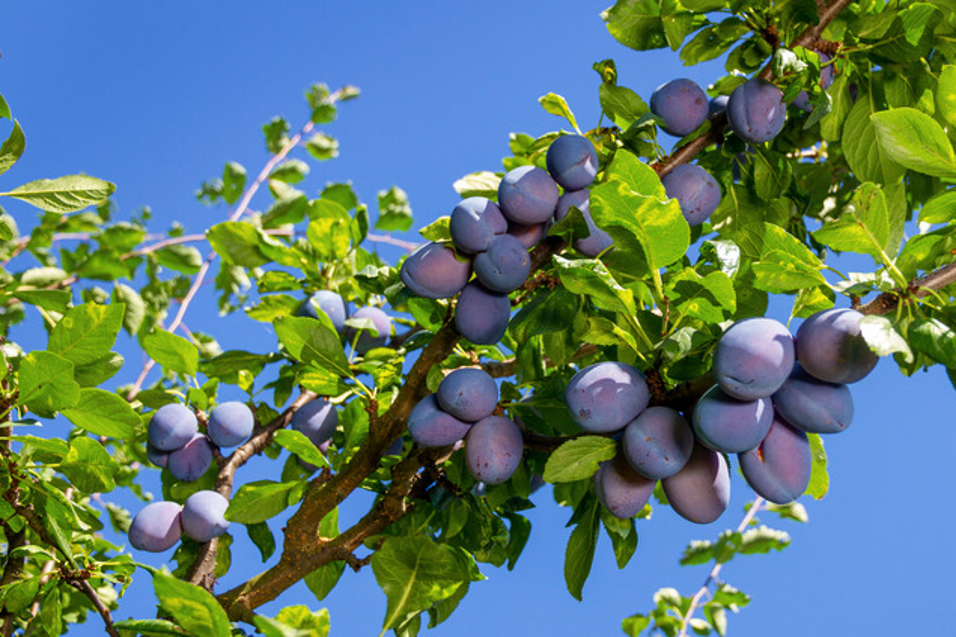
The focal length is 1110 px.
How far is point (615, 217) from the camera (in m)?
0.537
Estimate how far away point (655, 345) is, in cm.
56.0
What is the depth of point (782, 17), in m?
0.704
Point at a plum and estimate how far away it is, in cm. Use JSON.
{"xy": [779, 464], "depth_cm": 54.5}
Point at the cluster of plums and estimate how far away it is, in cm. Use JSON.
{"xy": [726, 417], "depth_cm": 51.0}
